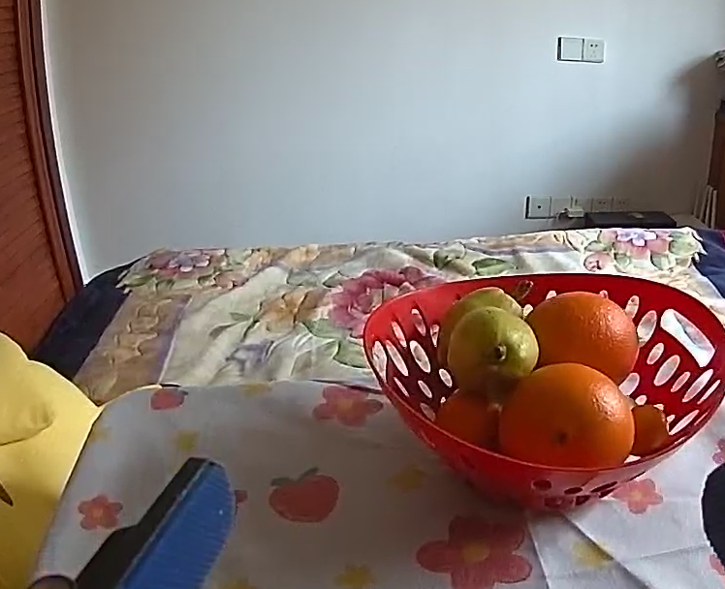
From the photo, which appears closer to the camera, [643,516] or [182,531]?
[182,531]

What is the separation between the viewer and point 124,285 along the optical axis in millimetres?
1255

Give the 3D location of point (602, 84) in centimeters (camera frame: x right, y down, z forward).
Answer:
(83.8, -76.5, 192.3)

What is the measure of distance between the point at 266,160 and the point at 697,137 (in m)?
1.632

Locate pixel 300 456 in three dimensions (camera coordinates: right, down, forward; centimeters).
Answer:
(-4.7, 11.7, 42.4)

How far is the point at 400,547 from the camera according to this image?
344 millimetres

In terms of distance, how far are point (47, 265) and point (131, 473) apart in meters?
0.856

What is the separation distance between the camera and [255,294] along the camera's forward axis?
4.030ft

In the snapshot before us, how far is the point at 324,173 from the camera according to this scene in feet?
6.881

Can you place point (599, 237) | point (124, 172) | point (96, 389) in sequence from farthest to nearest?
point (124, 172) → point (599, 237) → point (96, 389)

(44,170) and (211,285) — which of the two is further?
(211,285)

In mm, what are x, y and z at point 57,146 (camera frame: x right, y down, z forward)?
(-1187, -550, 2023)

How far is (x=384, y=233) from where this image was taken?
7.233 ft

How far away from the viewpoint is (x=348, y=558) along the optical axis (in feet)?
1.110

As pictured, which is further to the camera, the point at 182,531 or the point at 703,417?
the point at 703,417

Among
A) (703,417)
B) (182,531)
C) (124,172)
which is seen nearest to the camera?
(182,531)

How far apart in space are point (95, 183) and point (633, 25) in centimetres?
206.6

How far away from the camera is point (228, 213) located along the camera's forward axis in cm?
216.2

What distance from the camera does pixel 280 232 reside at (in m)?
2.198

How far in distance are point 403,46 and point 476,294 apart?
66.17 inches

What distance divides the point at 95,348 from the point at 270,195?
1212mm

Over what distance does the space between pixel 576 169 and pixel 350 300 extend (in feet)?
4.182

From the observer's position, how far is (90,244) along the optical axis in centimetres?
221.1
